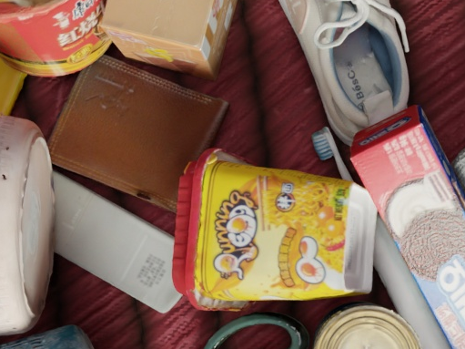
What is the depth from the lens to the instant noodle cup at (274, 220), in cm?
60.6
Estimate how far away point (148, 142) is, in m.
0.654
